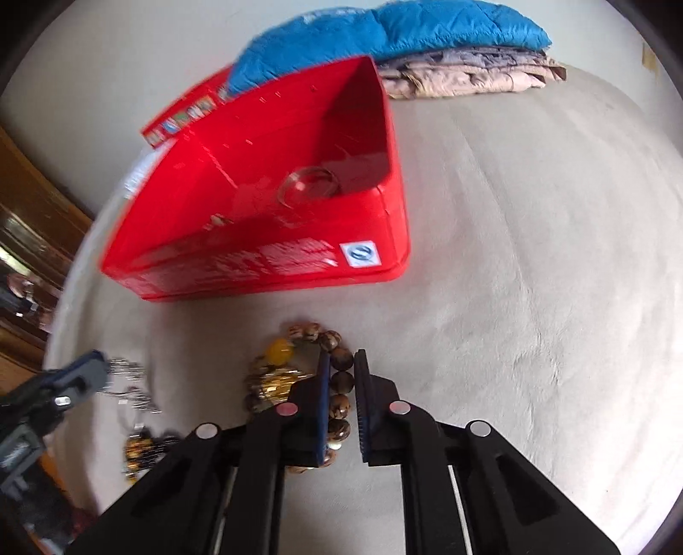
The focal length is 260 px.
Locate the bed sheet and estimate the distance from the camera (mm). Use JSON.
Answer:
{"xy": [532, 277], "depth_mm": 122}

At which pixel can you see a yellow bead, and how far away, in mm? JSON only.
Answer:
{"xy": [280, 352], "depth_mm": 141}

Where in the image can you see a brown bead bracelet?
(341, 382)

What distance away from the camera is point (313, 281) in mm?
153

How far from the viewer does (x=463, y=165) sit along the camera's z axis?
6.74 inches

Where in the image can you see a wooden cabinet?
(29, 213)

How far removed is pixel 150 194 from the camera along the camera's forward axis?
8.47 inches

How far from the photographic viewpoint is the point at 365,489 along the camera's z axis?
0.102m

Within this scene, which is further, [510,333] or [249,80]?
[249,80]

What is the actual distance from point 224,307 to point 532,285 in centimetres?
20.2

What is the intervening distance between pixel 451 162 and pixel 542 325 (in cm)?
13.8

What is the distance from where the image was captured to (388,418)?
77mm

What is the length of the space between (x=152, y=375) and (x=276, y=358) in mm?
133

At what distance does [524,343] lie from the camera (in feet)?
0.361

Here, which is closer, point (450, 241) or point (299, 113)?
point (450, 241)

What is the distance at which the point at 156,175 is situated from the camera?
0.220 meters

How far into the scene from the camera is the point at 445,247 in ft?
0.482

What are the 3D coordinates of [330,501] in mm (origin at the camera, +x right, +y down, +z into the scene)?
(-6, 109, 103)

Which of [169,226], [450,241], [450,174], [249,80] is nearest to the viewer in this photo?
[450,241]

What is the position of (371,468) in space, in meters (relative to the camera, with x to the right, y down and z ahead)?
(0.015, 0.087, 0.107)

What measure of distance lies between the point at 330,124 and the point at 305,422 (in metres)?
0.286
